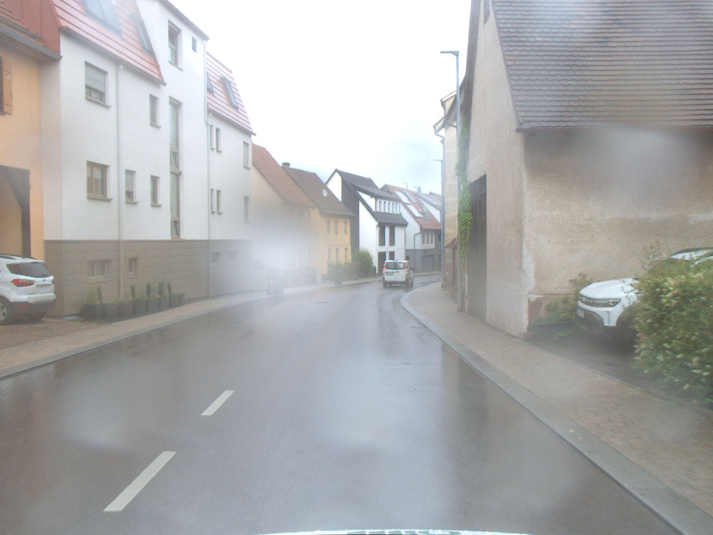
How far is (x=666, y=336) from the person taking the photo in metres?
7.87

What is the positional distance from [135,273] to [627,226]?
17224 mm

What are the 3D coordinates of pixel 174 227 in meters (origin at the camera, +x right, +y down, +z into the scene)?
(-7.40, -1.55, 29.27)

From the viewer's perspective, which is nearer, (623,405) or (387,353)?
(623,405)

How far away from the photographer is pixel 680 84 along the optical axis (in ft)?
48.0

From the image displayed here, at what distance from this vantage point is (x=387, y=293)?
50.3 meters

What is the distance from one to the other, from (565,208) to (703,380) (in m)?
7.67

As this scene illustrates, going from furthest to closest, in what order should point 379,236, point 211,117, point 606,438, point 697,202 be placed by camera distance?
point 379,236 → point 211,117 → point 697,202 → point 606,438

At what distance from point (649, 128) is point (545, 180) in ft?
7.14

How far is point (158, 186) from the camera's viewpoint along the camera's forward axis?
27541mm

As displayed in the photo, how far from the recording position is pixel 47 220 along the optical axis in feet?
67.1

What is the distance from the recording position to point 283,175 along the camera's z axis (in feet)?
186

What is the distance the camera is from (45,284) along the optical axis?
731 inches

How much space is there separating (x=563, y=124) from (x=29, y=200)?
46.8ft

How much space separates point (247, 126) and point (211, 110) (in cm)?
727

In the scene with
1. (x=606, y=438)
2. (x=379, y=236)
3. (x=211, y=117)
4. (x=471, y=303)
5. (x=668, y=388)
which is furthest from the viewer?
(x=379, y=236)

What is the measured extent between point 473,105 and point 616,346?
10562 mm

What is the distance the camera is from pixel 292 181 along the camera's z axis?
191 ft

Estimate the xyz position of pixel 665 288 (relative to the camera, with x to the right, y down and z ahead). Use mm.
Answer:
(3413, 221, 7886)

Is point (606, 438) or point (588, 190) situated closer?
point (606, 438)

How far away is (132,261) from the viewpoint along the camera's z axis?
25550mm

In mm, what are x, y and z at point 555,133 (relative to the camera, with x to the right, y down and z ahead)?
(4042, -2578, 14523)
